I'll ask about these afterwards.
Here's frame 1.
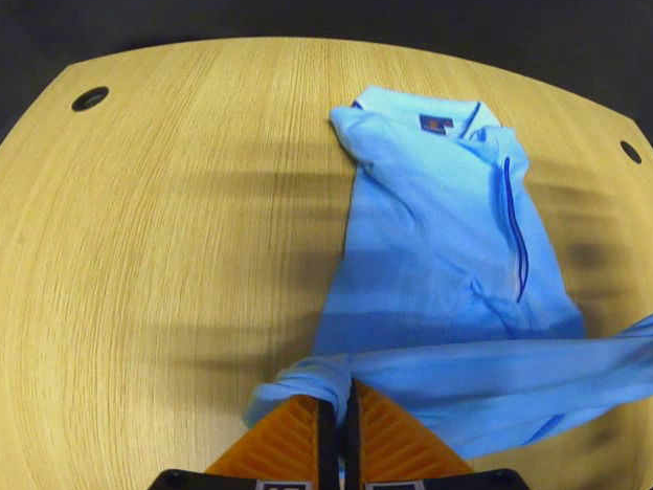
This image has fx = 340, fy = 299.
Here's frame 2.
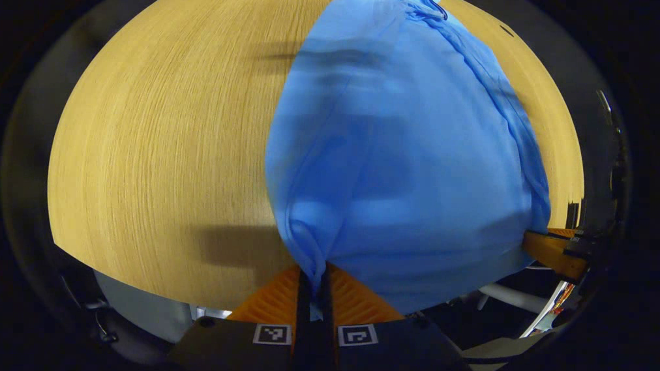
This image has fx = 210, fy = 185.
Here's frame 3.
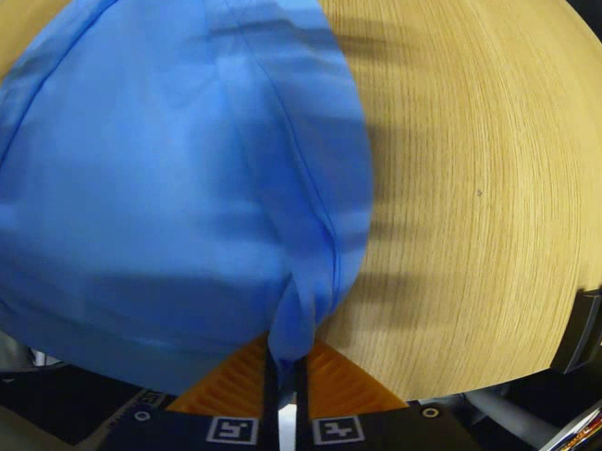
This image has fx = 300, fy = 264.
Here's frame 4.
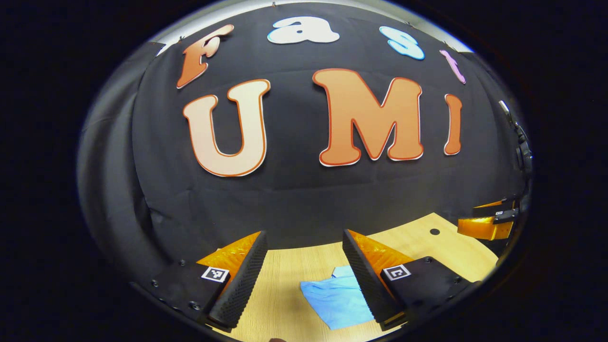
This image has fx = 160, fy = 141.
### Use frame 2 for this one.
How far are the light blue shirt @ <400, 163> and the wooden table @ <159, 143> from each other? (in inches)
About 8.2 inches.

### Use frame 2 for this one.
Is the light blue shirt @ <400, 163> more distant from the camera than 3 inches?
Yes.

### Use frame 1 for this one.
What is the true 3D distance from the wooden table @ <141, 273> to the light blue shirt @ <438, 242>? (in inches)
About 10.2 inches.

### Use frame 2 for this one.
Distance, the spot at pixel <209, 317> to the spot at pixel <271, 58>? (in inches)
Roughly 8.8 inches in a straight line.

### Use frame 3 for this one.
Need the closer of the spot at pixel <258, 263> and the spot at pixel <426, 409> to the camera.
I'd say the spot at pixel <426, 409>.

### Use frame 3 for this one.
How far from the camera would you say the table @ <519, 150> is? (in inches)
Depth: 5.7 inches.

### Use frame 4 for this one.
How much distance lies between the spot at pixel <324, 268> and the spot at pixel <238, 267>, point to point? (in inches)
Straight line: 14.9 inches.

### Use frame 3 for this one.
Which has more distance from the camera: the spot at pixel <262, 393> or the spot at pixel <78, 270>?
the spot at pixel <78, 270>

